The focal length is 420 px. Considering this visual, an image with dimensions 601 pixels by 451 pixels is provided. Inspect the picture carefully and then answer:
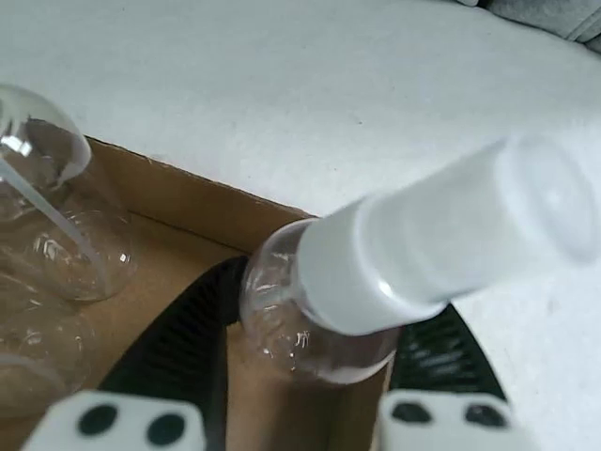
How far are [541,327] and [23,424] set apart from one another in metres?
0.22

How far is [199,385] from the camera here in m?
0.09

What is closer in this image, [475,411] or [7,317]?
[475,411]

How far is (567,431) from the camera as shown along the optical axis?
0.612 ft

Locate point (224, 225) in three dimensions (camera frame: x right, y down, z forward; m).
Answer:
(-0.036, 0.000, 0.177)

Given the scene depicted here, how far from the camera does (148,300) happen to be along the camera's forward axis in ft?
0.60

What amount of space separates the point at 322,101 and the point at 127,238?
0.12 m

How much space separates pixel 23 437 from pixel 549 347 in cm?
22.4

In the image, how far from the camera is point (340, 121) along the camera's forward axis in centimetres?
23.3

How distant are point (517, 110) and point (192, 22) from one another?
199mm

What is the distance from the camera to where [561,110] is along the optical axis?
0.26 meters

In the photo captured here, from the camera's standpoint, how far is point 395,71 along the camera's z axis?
0.829 feet

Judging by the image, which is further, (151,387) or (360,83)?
(360,83)

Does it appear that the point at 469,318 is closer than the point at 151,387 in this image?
No

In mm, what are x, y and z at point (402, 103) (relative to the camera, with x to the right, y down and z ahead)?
(52, -70, 244)

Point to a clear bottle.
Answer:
(314, 325)

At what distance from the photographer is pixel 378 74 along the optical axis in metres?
0.25

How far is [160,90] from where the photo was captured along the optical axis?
0.23 metres
